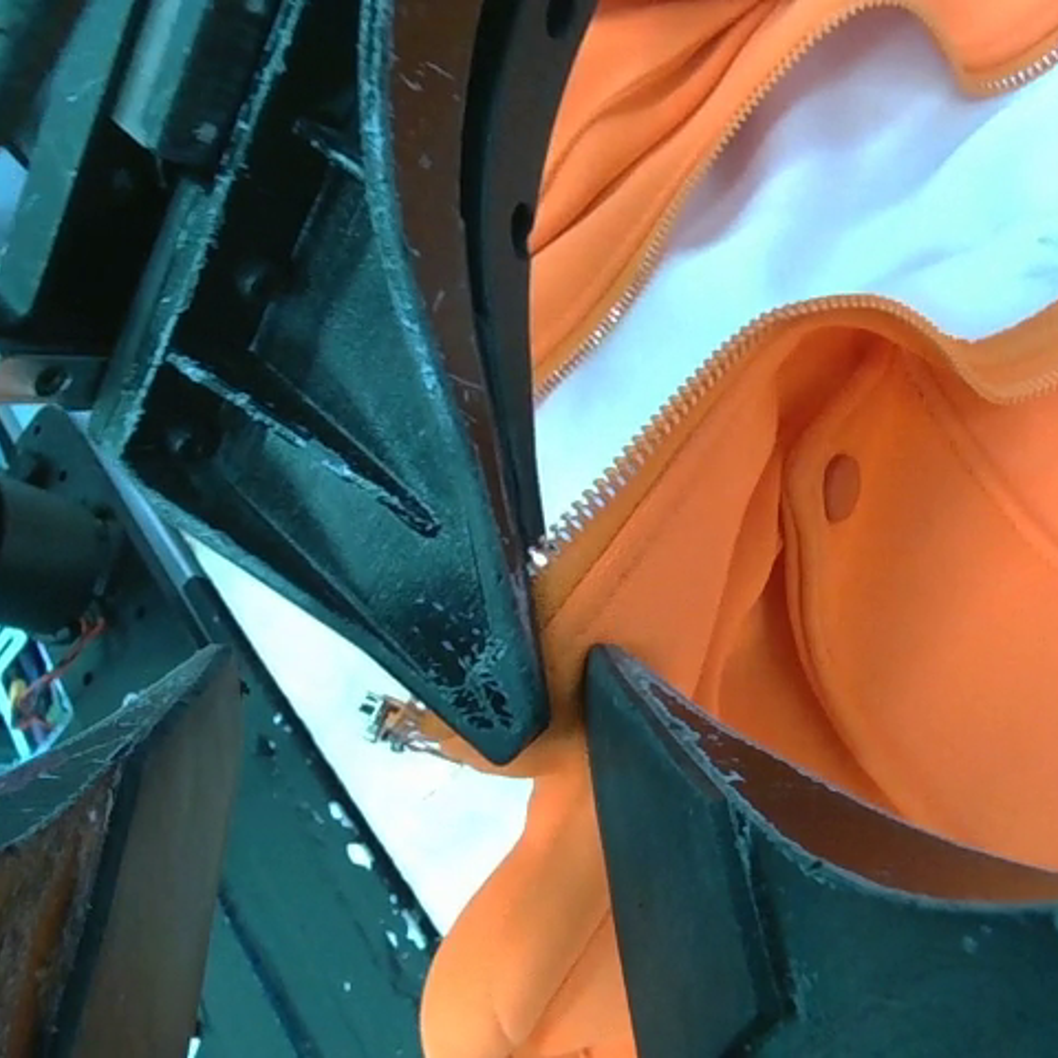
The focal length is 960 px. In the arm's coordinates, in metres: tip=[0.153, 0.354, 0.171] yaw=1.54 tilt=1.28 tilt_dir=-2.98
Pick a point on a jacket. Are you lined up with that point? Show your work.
Jacket: pixel (1048, 574)
Spot straight below the gripper: (414, 666)
Offset right in the image ~ 0.091 m
Offset up in the image ~ 0.040 m
Image right, in the arm's axes = (cos(yaw), sin(yaw)) = (cos(1.54), sin(1.54)) = (0.031, 1.000)
Image up, in the arm's axes = (-sin(yaw), cos(yaw)) = (-1.000, 0.031)
Move = offset right * image right + offset up * image up = 0.091 * (0.031, 1.000) + 0.040 * (-1.000, 0.031) = (-0.037, 0.092) m
Target = tip + move = (0.153, 0.354) + (-0.037, 0.092) = (0.116, 0.446) m
Length of the move = sqrt((-0.037)**2 + 0.092**2) = 0.099 m
Lined up (within 0.02 m)? 0.099 >= 0.02, so no
